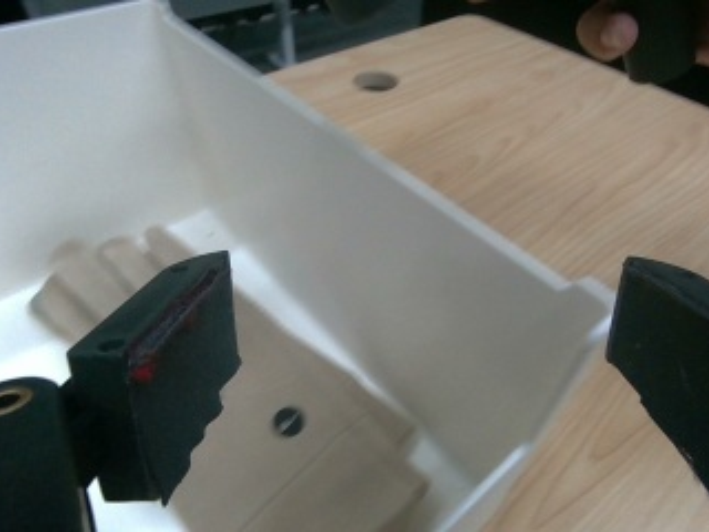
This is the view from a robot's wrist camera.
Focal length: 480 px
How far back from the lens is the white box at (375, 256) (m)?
It's 0.21 m away.

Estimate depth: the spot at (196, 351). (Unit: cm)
Its depth is about 8 cm.

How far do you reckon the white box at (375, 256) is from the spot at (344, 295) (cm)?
Estimated: 5 cm.

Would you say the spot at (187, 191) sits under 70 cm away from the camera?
yep

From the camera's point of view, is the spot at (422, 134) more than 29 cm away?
yep

